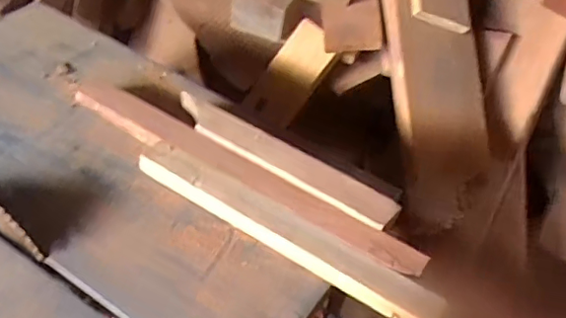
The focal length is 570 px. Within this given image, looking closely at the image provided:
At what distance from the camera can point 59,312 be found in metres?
0.65

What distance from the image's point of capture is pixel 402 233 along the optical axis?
105.0 centimetres

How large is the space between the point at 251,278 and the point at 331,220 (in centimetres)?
13.2

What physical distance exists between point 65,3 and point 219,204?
0.93m

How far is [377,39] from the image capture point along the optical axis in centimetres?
117.1

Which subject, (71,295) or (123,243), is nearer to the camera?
(71,295)

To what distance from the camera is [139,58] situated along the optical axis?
1.02m

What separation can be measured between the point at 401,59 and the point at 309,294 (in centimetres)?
56.0

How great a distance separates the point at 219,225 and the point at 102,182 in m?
0.18

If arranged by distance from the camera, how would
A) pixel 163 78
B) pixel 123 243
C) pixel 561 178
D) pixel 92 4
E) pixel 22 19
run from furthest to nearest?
pixel 92 4 → pixel 561 178 → pixel 22 19 → pixel 163 78 → pixel 123 243

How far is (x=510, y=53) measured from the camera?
125.3 cm

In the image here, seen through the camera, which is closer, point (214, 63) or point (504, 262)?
point (504, 262)

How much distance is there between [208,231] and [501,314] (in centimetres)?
69.7

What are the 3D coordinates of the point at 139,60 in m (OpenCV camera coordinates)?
(-0.256, -0.175, 1.014)

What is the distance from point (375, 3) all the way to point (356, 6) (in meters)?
0.04

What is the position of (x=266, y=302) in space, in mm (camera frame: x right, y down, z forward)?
(-20, 175, 691)

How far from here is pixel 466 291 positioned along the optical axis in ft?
3.64

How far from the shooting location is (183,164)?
31.41 inches

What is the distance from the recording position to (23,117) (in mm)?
912

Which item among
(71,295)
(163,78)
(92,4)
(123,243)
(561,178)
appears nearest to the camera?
(71,295)

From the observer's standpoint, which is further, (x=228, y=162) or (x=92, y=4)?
(x=92, y=4)

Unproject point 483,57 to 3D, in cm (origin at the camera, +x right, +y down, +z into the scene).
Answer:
(44.3, -22.3, 125.2)

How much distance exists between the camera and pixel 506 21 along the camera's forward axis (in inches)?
47.74
